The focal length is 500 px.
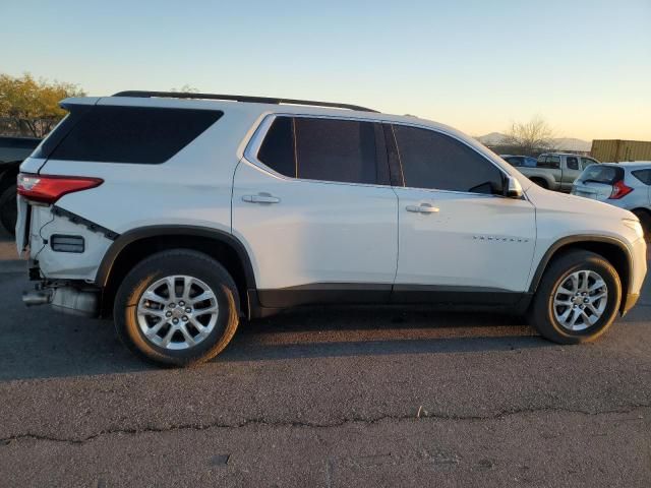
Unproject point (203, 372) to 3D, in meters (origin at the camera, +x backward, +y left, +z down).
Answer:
(-3.57, 0.88, 0.93)

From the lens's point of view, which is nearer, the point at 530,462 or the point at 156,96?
the point at 530,462

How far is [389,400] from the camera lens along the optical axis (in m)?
3.25

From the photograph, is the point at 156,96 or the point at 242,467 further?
the point at 156,96

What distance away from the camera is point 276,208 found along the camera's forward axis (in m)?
3.62

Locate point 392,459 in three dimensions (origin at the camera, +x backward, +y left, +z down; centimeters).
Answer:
(-265, -36, 115)

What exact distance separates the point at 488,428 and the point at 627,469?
717 mm

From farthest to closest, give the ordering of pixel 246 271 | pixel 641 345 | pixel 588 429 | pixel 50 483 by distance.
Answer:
pixel 641 345 → pixel 246 271 → pixel 588 429 → pixel 50 483

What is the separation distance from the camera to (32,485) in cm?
235

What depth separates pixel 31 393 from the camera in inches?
126

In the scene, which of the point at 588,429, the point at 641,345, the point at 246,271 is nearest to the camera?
the point at 588,429

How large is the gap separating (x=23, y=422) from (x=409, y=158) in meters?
3.17

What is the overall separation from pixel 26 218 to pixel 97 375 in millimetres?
1232

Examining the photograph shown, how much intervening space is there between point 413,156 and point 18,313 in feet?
12.8

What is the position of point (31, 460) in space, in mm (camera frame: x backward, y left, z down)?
(-2539, 1510, 1108)

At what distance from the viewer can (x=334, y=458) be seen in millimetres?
2645

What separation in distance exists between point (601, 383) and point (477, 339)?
1.03 metres

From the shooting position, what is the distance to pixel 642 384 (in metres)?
3.64

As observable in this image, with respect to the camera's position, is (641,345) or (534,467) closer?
(534,467)

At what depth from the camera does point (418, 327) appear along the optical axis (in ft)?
15.0

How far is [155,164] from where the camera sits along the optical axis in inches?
138

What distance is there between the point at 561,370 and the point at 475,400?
3.16 feet

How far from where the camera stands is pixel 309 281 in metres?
3.79
